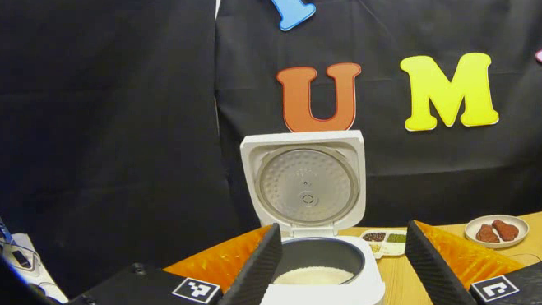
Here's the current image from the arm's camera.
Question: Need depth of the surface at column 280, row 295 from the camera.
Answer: Looks like 30.1 centimeters.

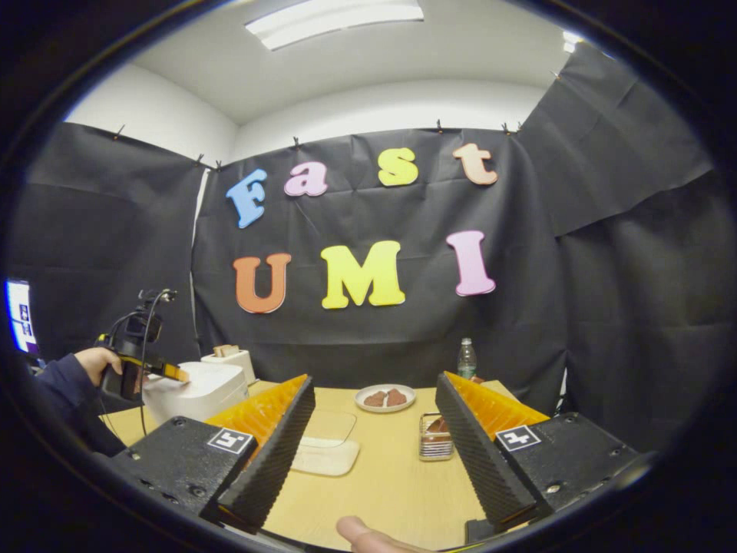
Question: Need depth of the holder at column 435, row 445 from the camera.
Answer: Looks like 34.8 centimeters.

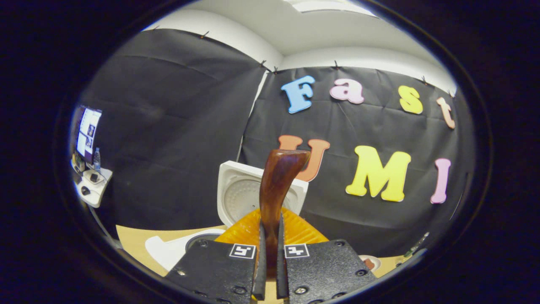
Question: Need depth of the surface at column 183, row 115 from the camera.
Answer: Looks like 79.6 centimeters.

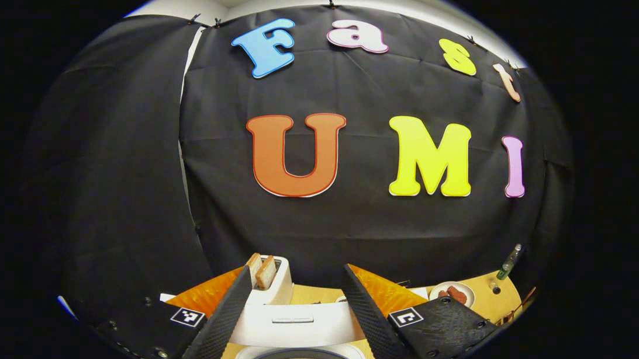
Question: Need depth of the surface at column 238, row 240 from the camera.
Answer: Looks like 60.2 centimeters.

